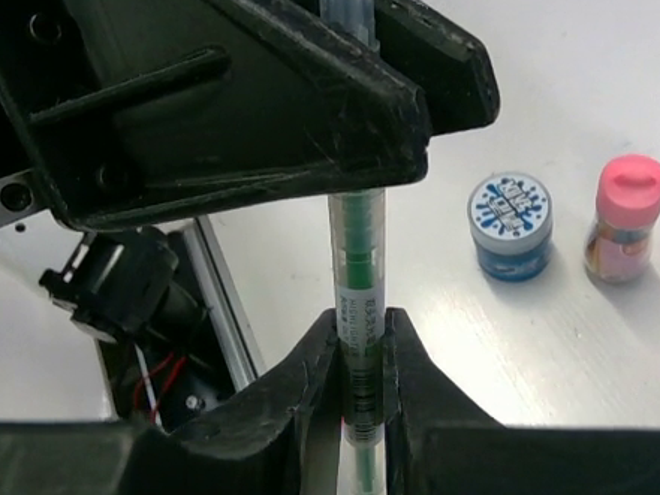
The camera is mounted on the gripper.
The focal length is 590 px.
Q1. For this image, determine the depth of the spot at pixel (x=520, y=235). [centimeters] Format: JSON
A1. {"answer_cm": 41.9}

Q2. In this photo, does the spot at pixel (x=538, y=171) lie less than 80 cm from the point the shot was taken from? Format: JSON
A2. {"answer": true}

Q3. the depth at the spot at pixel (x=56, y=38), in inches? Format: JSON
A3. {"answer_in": 4.6}

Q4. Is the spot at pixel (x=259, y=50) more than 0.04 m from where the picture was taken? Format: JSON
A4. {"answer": true}

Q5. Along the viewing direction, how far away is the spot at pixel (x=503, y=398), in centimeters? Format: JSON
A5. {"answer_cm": 43.6}

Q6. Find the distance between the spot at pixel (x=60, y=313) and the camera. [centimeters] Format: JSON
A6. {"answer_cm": 60.7}

